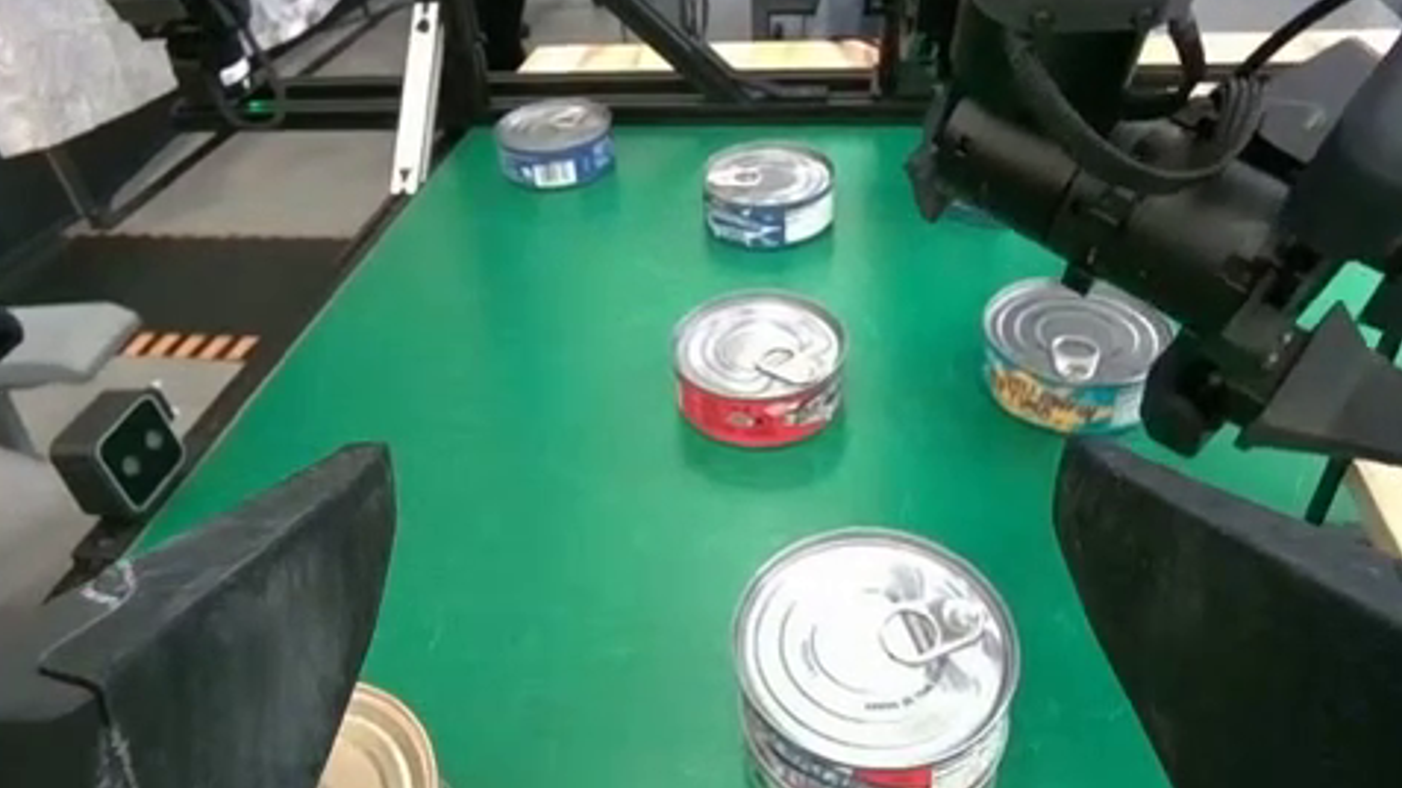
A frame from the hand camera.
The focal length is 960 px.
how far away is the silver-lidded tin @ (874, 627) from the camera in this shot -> I'd estimate 29.8 cm.
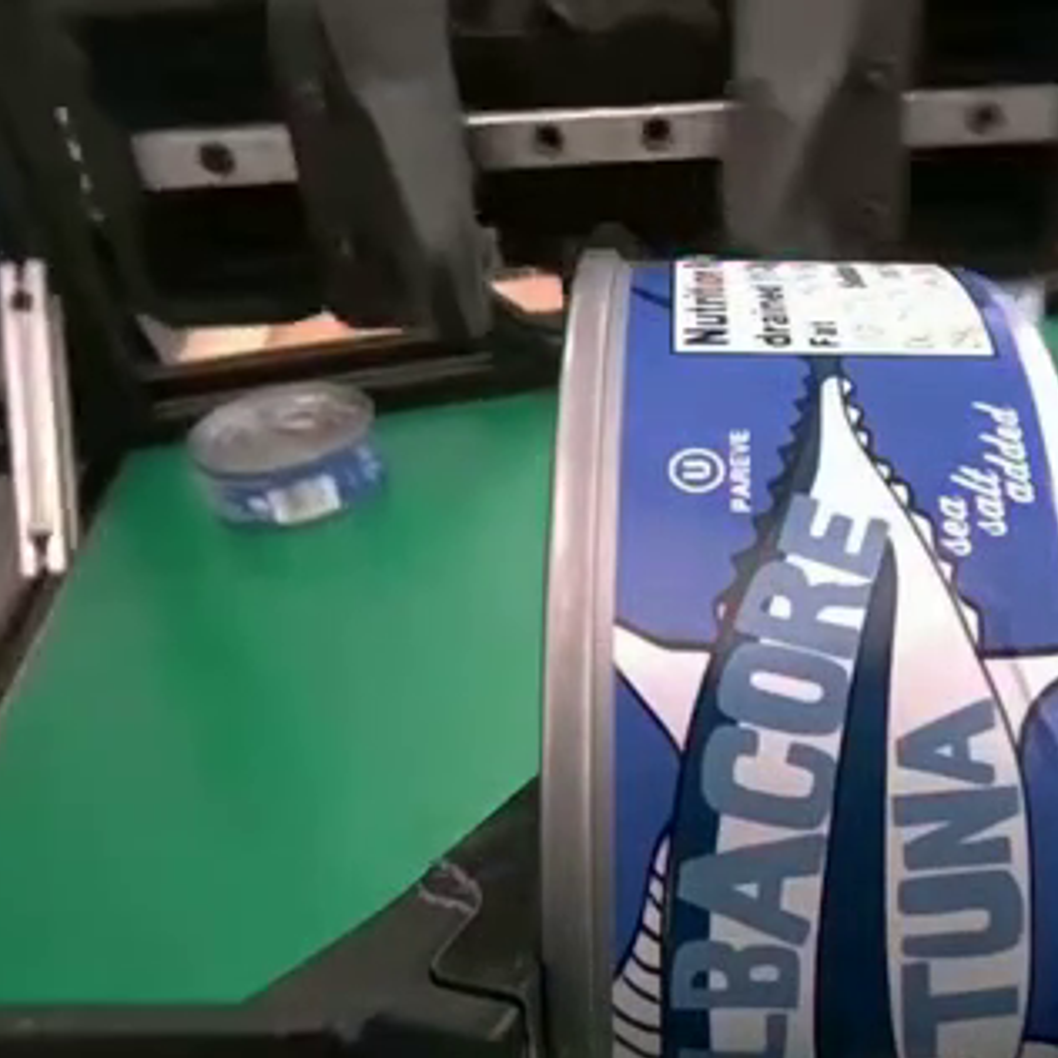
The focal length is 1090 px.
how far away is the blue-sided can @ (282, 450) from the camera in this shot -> I'd estimate 50.0 cm.
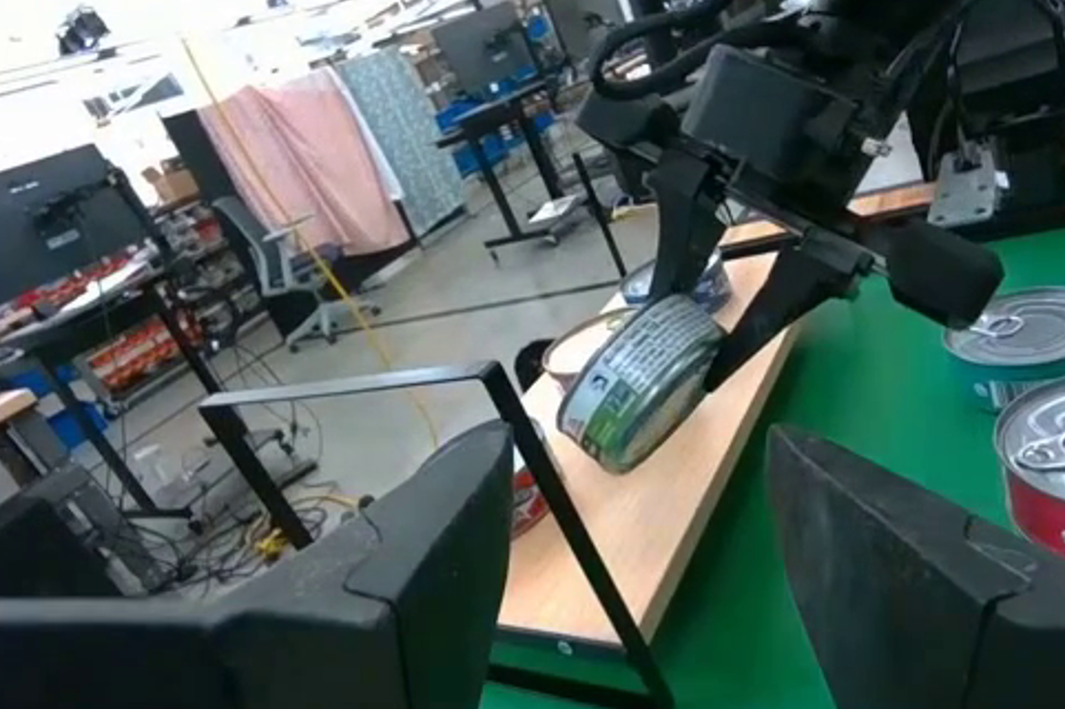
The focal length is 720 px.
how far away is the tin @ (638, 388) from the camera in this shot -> I'd estimate 28.6 cm.
